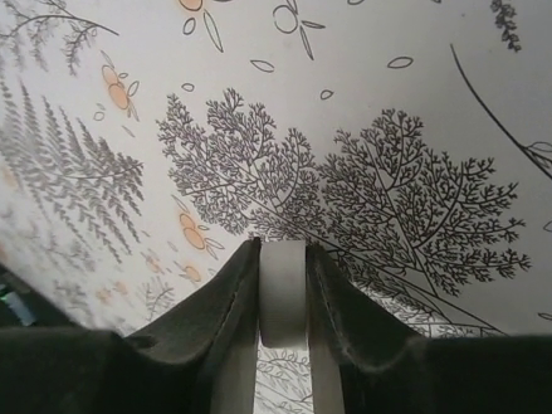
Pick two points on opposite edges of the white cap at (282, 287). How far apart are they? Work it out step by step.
Real size: about 2.9 cm
Edge pixels: (282, 240), (283, 347)
Apparent size = sqrt((283 - 282)^2 + (347 - 240)^2) = 107 px
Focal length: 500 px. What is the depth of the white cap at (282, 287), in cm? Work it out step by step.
Depth = focal length * real size / apparent size = 500 * 2.9 / 107 = 13.6 cm
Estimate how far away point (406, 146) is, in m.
0.109
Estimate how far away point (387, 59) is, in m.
0.102
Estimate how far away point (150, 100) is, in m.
0.164
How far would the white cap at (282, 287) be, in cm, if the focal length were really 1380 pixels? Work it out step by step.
Depth = focal length * real size / apparent size = 1380 * 2.9 / 107 = 37.4 cm
